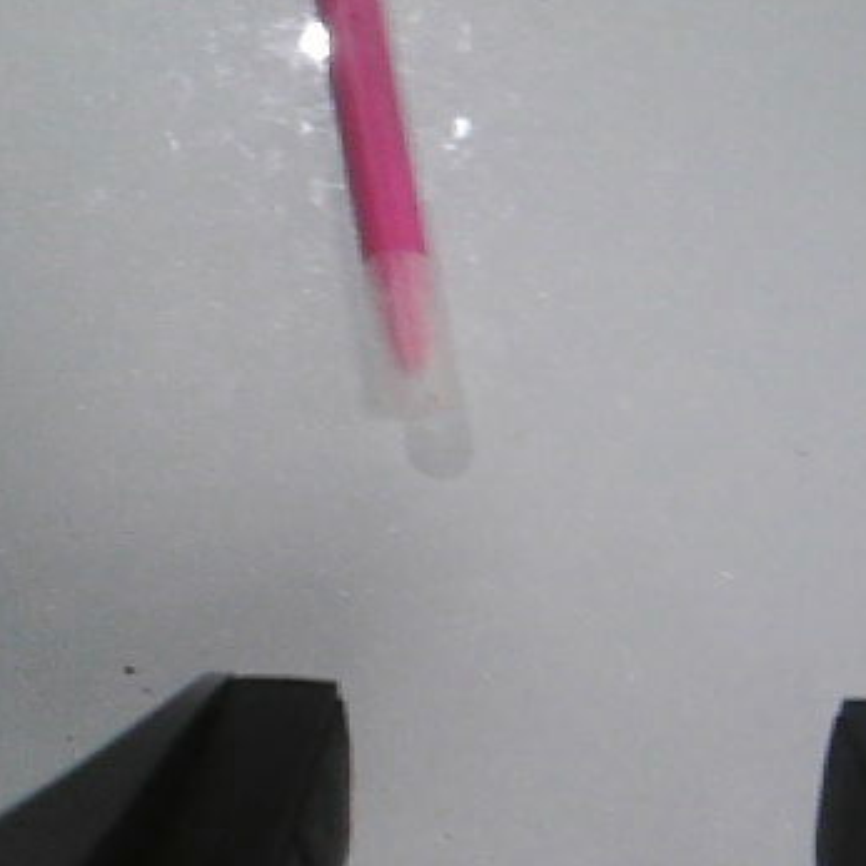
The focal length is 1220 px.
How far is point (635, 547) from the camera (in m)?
0.278
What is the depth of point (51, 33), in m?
0.295
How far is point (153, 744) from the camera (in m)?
0.096
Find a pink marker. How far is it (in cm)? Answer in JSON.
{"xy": [420, 375], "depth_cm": 28.3}
